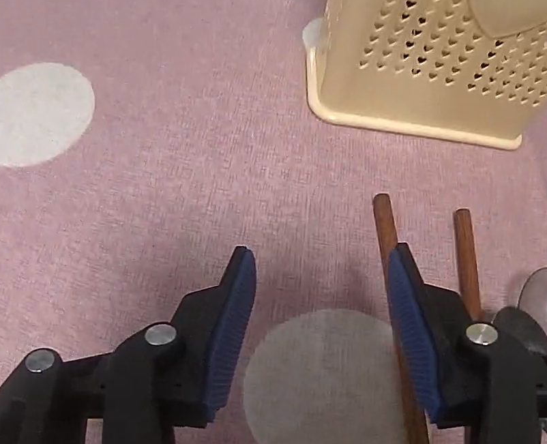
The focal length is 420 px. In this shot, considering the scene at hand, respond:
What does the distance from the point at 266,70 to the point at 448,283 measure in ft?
0.470

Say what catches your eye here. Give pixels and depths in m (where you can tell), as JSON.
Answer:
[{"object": "spoon", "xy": [540, 305], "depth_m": 0.151}, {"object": "brown chopstick", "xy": [407, 374]}, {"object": "pink dotted tablecloth", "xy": [83, 19], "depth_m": 0.216}]

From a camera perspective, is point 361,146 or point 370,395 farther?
point 361,146

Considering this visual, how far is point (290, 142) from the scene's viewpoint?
0.192 metres

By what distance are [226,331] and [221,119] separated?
12.5 centimetres

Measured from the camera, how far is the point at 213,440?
0.409 feet

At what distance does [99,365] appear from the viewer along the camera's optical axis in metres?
0.082

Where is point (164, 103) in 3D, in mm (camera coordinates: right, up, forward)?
(-54, 56, 192)

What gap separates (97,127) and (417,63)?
15.0 centimetres

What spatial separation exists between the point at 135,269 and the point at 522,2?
0.612 feet

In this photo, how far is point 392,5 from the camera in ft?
0.469

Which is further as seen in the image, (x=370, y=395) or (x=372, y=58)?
(x=372, y=58)

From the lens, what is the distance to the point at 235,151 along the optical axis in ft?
0.607

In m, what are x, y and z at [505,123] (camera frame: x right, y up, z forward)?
(0.128, 0.051, 0.201)

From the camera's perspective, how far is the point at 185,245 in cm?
15.9

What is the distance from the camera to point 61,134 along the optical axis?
17.4 centimetres

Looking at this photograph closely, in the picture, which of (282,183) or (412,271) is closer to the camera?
(412,271)

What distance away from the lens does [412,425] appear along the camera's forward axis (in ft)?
0.438
